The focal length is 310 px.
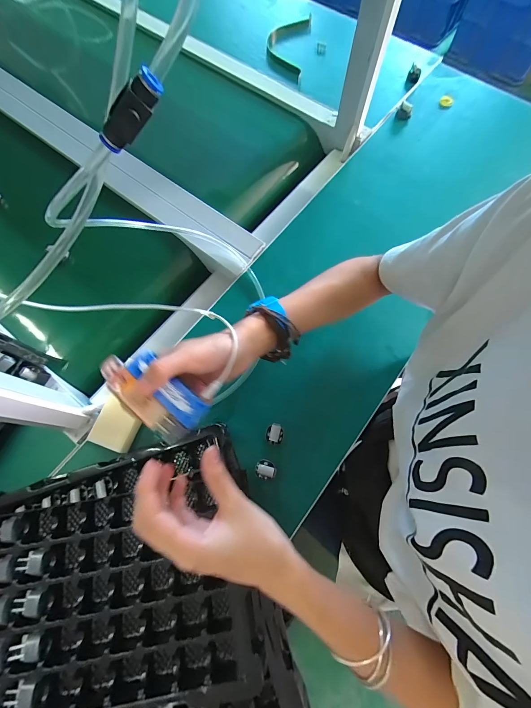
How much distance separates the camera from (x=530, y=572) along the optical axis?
0.595 ft

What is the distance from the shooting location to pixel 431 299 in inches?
13.01

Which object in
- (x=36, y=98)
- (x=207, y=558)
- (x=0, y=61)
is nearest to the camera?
(x=207, y=558)

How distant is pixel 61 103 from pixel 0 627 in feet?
5.687

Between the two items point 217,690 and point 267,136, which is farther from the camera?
point 267,136

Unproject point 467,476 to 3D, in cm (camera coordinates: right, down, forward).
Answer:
(15.3, 9.3, 23.1)

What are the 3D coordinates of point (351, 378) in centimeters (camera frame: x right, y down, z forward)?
(12.6, 3.5, 44.7)

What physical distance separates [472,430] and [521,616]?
0.111m

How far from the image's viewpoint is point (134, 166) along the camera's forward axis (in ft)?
1.915

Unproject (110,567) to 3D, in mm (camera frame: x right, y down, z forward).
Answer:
(-167, 230, 330)

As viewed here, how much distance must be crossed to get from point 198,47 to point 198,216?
1.627ft

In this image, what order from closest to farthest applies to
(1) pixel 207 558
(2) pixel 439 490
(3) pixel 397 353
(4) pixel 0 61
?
(1) pixel 207 558, (2) pixel 439 490, (3) pixel 397 353, (4) pixel 0 61

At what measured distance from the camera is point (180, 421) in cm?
26.2

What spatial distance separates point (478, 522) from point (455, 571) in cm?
3.9

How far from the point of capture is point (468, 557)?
21.2 centimetres

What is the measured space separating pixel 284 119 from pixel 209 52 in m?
0.260

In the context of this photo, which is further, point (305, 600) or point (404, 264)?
point (404, 264)

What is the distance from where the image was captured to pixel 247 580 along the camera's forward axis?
23.7 centimetres

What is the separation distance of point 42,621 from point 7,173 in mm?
710

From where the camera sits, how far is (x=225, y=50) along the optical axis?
703 mm

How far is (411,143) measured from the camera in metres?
0.621

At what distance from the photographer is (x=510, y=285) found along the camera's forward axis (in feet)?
0.768

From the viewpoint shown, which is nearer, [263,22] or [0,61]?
[263,22]
